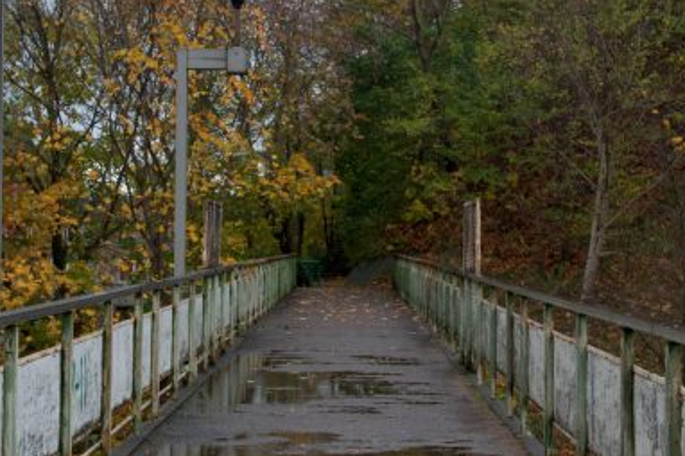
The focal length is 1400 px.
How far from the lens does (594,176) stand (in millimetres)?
31391

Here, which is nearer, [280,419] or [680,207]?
[280,419]

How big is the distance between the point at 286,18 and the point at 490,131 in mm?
7029

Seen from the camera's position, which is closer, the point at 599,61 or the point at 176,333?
the point at 176,333

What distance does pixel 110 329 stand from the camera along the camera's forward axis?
9.26 meters

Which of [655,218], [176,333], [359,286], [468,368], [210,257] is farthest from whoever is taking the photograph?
[359,286]

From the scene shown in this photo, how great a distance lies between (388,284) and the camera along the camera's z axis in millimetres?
44913

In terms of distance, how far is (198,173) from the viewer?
27941 mm

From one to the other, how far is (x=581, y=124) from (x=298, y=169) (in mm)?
6620

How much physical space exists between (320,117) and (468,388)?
80.9 feet

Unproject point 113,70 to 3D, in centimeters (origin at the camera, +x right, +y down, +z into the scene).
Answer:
(-442, -305, 2718)

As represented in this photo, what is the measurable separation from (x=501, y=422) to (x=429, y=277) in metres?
13.2

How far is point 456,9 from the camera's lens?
45.3 meters

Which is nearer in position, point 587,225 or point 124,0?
point 124,0

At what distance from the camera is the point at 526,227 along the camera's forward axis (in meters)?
40.4

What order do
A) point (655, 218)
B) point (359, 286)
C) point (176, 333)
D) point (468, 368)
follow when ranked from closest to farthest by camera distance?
point (176, 333) < point (468, 368) < point (655, 218) < point (359, 286)

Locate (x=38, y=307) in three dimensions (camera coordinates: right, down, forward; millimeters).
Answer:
(-1422, 371, 6658)

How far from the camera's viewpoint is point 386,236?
48686 mm

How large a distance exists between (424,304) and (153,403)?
15.5 m

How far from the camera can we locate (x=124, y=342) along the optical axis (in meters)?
9.99

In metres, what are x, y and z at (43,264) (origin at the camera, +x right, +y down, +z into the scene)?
(-5.41, 0.66, 25.76)

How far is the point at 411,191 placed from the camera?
44162 millimetres

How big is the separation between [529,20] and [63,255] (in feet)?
36.9
